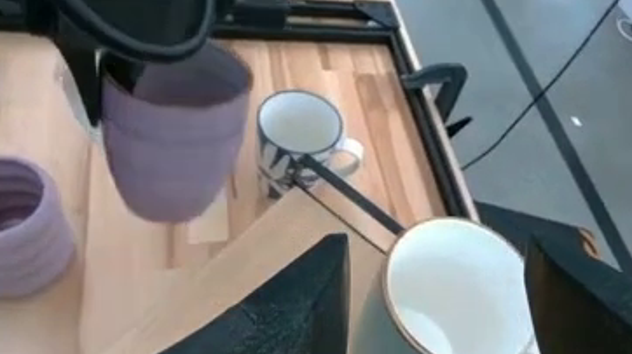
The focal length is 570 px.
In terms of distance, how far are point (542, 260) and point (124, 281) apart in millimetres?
525

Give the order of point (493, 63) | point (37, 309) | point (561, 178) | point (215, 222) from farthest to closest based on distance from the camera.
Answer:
point (493, 63) → point (561, 178) → point (215, 222) → point (37, 309)

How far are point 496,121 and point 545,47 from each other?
589 millimetres

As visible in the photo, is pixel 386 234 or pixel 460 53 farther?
pixel 460 53

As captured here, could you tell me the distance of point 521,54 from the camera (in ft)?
7.406

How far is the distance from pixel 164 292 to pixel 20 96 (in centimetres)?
29.2

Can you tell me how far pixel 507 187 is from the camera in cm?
180.6

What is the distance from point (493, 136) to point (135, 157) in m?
1.759

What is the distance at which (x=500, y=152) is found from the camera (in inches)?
74.79

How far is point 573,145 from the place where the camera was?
198.5cm

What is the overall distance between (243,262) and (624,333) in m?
0.386

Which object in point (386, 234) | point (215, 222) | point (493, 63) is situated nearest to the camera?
point (386, 234)

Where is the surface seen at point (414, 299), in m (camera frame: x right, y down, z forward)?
(0.055, 0.067, 0.308)

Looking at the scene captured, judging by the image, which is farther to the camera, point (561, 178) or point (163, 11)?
point (561, 178)

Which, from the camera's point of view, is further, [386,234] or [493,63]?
[493,63]

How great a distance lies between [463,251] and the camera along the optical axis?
1.088 ft

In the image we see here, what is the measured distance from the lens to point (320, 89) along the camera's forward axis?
0.760m

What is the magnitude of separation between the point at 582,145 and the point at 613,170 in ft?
0.466

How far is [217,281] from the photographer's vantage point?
42.7cm

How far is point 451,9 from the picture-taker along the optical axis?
2.356m

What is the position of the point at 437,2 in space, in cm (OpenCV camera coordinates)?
(52.2, -74.9, 236.2)

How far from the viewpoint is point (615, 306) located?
0.071 m

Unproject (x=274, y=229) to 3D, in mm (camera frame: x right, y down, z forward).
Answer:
(-31, 41, 462)
